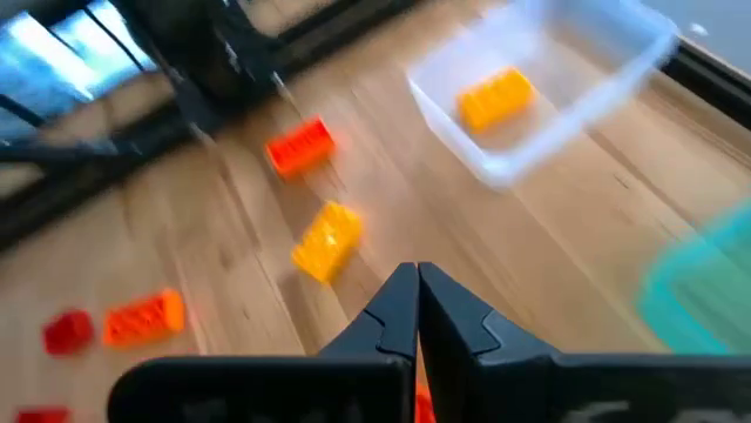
[request] In the eye-in-hand camera, how far vertically is the red block at x=68, y=333 from the gripper's approach line?
[reply] down by 0.173 metres
[request] Do I correct left or right to get aligned with the yellow block at x=332, y=235?
[reply] left
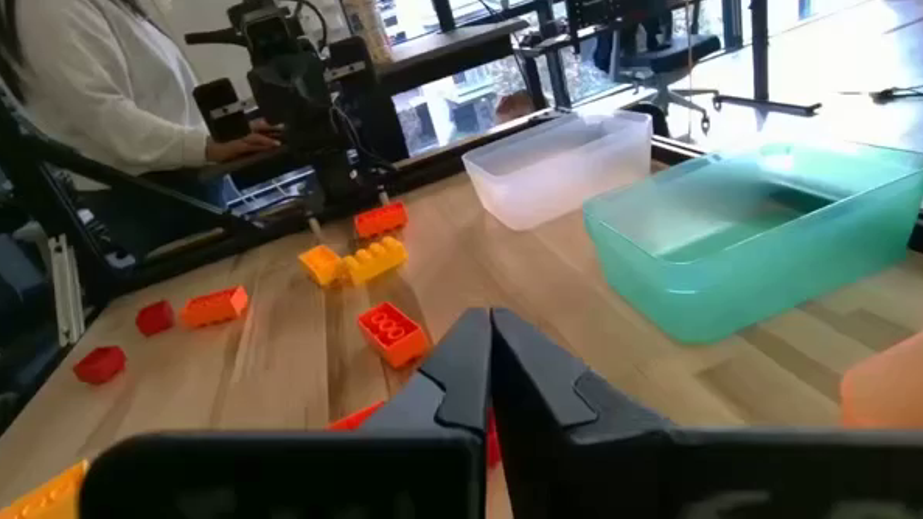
[request] In the eye-in-hand camera, how far vertically is the small orange studded plastic brick at x=58, y=494 from the gripper's approach line?
[reply] down by 0.217 metres
[request] Do I correct left or right to get aligned with the teal bin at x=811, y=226?
[reply] right
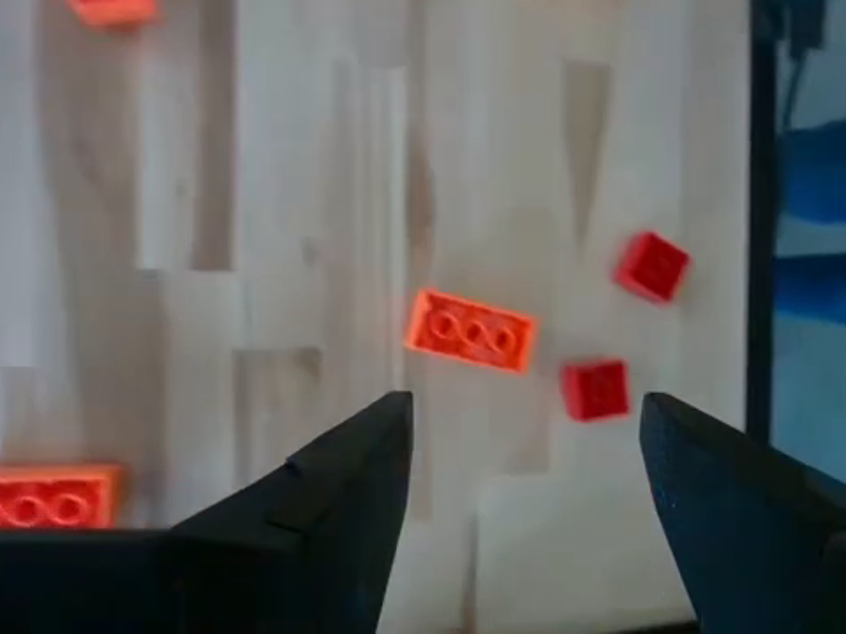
[request] Do I correct left or right to get aligned with the red block at x=654, y=263?
[reply] right
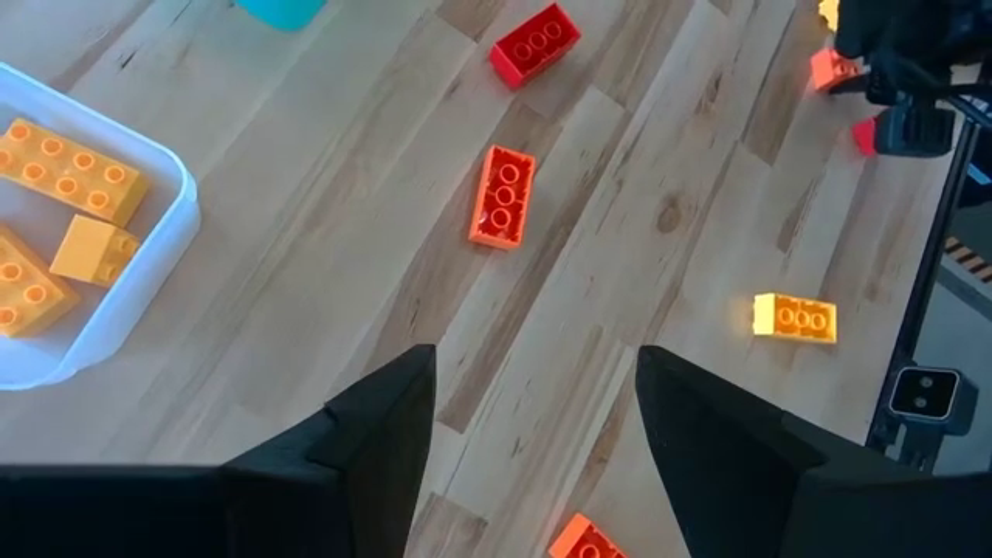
[request] Do I correct left or right to get aligned with the small yellow block at x=98, y=248?
[reply] left
